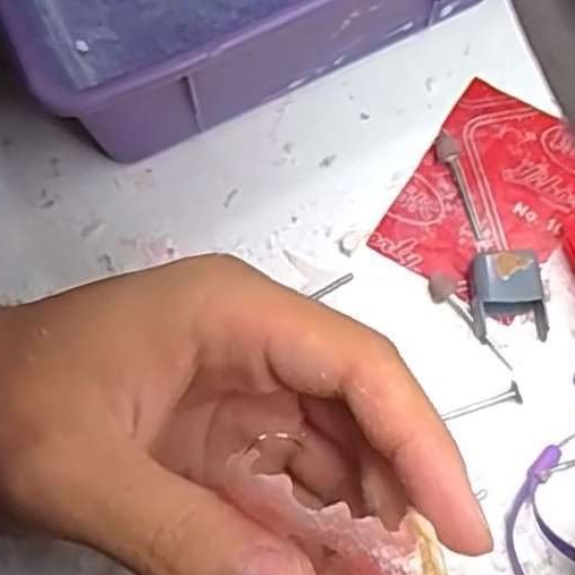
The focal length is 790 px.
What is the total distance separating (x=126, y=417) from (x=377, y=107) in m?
0.184

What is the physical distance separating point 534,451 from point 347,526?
0.414 feet

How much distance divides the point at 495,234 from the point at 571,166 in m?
0.040

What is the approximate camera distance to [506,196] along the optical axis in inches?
11.43

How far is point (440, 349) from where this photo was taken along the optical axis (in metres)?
0.274

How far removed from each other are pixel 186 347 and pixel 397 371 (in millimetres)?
46

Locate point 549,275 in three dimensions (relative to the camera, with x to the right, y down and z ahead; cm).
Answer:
(9.4, -0.4, 28.1)

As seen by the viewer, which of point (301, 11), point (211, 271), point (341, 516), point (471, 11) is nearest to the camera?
point (341, 516)

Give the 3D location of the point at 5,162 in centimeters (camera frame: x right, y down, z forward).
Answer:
(-10.8, -4.8, 31.0)

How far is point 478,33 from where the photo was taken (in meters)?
0.318

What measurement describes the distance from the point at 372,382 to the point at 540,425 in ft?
0.404

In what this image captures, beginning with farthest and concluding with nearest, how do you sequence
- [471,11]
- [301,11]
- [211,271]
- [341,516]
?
[471,11] > [301,11] > [211,271] > [341,516]

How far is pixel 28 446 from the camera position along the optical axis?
157mm

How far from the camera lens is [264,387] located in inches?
7.08

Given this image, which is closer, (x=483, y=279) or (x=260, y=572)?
(x=260, y=572)

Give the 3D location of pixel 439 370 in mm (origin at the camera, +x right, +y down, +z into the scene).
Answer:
(52, 28, 270)

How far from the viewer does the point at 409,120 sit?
307 millimetres

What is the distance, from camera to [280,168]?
11.95 inches

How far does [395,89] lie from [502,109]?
0.042 m

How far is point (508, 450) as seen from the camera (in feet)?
0.852

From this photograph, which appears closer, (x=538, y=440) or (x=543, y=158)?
(x=538, y=440)

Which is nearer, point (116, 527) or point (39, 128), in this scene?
point (116, 527)

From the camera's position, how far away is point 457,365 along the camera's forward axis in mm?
271
